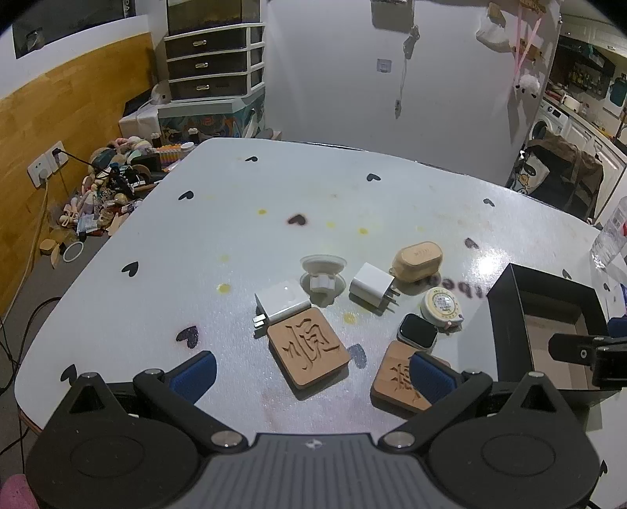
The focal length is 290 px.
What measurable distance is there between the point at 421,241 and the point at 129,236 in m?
0.477

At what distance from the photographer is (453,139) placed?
3.308 ft

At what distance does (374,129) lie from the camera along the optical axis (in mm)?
1072

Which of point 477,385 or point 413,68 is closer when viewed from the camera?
point 477,385

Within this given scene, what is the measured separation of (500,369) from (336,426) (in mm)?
209

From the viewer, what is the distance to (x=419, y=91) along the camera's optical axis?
2.944 feet

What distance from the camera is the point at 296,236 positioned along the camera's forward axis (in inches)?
16.70

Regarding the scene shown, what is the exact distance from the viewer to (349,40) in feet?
2.620

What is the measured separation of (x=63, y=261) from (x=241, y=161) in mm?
636

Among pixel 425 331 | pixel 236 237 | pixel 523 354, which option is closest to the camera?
pixel 523 354

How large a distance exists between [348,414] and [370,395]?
0.031 meters

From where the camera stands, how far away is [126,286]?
355mm

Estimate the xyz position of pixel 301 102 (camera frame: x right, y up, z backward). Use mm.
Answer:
(-47, 762, -1043)

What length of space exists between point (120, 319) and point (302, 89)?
43.23 inches

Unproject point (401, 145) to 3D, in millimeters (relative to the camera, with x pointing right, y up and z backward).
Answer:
(377, 597, -1093)

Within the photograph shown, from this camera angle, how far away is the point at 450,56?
2.439ft

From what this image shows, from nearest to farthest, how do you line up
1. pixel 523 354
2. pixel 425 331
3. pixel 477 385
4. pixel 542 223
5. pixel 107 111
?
pixel 477 385, pixel 523 354, pixel 425 331, pixel 542 223, pixel 107 111

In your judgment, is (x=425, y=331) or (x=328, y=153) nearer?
(x=425, y=331)

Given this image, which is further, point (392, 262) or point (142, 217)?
point (142, 217)

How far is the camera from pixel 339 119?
1069 millimetres

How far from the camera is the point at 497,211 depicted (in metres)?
0.504

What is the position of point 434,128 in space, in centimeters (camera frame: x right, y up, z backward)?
(50.0, 64.9, -99.9)

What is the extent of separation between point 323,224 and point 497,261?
297 millimetres
